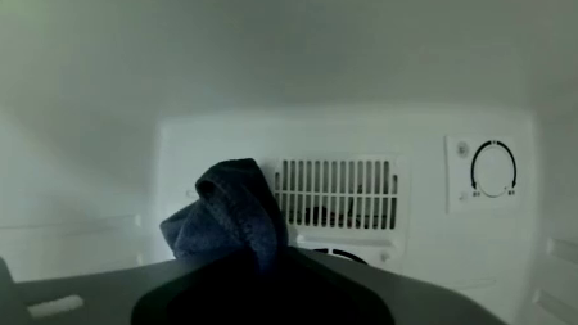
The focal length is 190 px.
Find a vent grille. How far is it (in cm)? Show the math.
Location: (339, 193)
Endpoints: (335, 159), (335, 229)
Span in pixels = 229 - 159 = 70 px
Physical span ~ 4.8 cm
Distance = focal length * physical span / span in pixels = 190 * 4.8 / 70 = 13.0 cm
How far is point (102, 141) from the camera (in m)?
0.131
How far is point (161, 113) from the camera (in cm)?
16.4
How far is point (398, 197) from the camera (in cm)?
11.4
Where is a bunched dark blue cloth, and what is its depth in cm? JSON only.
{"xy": [233, 207], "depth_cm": 10.2}
